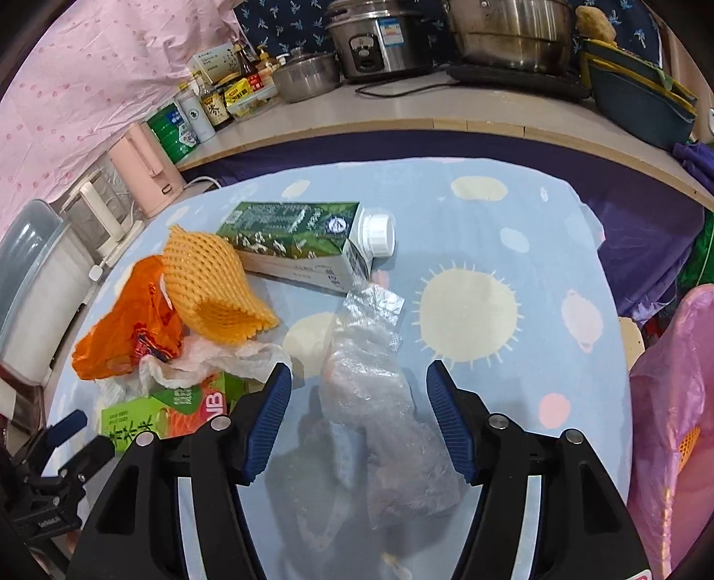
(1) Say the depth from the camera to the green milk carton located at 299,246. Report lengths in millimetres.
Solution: 160
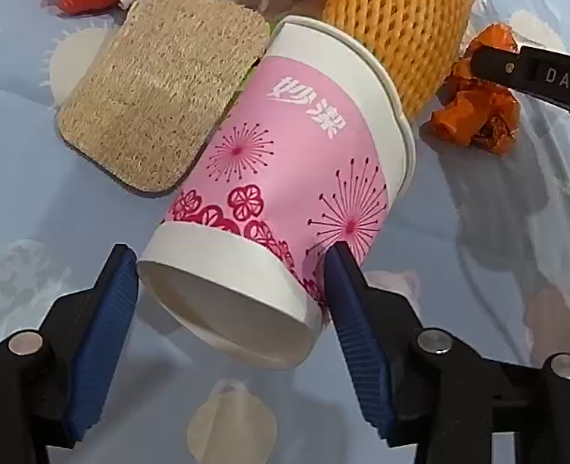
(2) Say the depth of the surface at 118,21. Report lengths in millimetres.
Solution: 220
